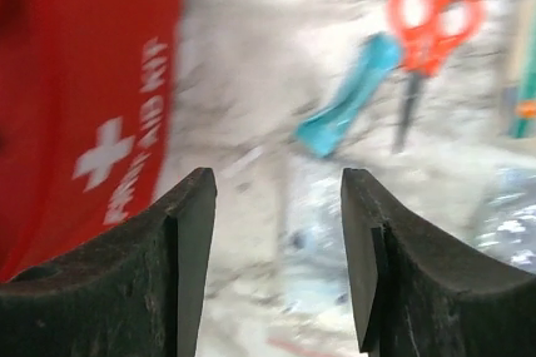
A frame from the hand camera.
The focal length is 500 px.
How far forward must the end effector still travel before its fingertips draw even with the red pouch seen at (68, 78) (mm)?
67 mm
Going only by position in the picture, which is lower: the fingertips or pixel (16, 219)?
pixel (16, 219)
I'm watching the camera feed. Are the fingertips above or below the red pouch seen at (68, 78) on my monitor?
below
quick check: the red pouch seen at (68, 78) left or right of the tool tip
left
